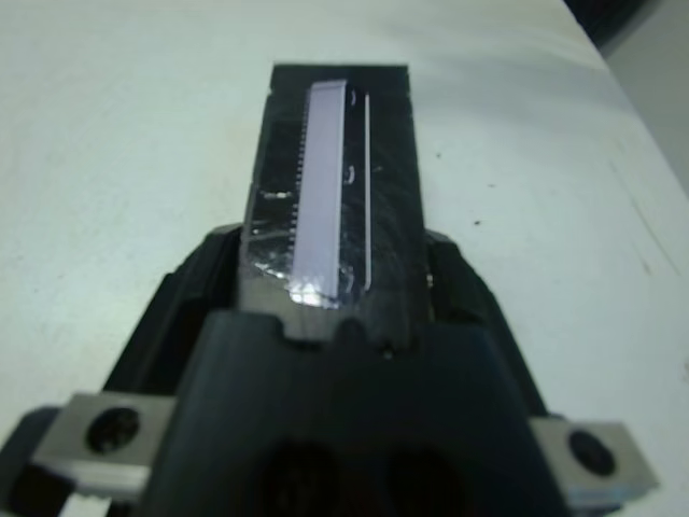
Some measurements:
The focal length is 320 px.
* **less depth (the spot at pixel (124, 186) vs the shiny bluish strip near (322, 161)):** The shiny bluish strip near (322, 161).
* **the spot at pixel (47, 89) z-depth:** 15.9 cm.
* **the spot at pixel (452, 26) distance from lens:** 27.2 cm.
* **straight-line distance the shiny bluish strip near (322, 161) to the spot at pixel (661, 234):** 22.0 cm.
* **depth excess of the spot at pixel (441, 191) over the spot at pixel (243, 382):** 12.3 cm.
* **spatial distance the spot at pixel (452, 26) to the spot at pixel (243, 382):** 33.7 cm.
